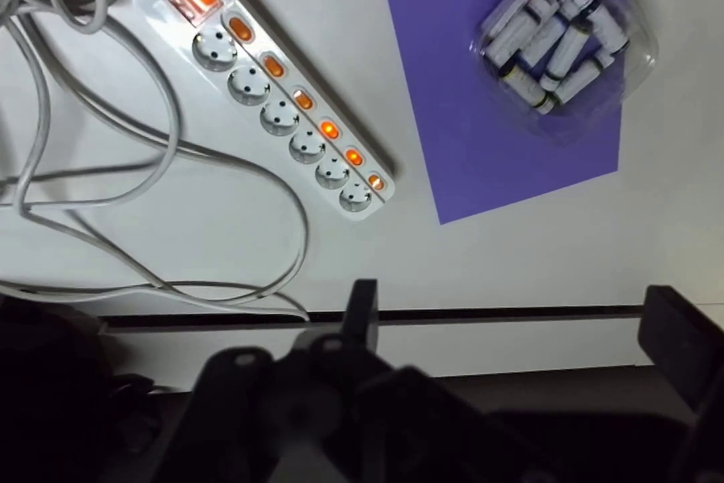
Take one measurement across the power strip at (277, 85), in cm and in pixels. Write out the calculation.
True span ≈ 7.9 cm
Endpoints: (244, 117), (301, 63)
Apparent span = sqrt((301 - 244)^2 + (117 - 63)^2) = 79 px
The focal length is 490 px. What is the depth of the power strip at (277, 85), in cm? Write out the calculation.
Distance from the camera = focal length * true span / apparent span = 490 * 7.9 / 79 = 49.0 cm
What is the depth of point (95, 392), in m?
0.646
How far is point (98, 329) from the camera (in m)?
0.660
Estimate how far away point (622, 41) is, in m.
0.541
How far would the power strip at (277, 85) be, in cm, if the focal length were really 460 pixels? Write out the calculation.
Distance from the camera = focal length * true span / apparent span = 460 * 7.9 / 79 = 46.0 cm
